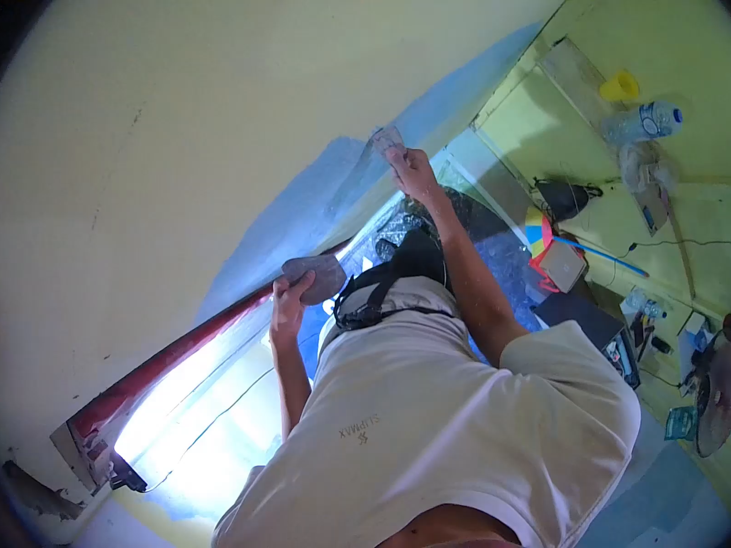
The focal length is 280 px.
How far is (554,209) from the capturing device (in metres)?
1.421

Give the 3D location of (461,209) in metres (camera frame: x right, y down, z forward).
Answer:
(0.690, -0.469, 1.907)

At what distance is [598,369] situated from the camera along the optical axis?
0.171 metres

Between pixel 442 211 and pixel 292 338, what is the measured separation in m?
0.342

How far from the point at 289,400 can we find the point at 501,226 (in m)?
1.905

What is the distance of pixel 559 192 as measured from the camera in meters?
1.225

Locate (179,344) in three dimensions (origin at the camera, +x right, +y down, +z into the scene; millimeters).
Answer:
(-347, 130, 426)

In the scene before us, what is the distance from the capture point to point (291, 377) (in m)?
0.453

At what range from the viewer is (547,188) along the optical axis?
4.506ft

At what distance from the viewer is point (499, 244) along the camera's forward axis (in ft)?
6.224

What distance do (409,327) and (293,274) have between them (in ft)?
0.784

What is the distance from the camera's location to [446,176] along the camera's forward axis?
73.22 inches

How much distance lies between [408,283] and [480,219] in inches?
64.08

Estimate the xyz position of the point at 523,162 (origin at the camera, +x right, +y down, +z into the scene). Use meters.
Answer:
(0.991, -0.710, 1.466)

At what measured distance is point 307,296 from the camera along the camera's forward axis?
1.699 ft

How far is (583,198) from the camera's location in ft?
3.363

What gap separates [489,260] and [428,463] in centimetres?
200.7
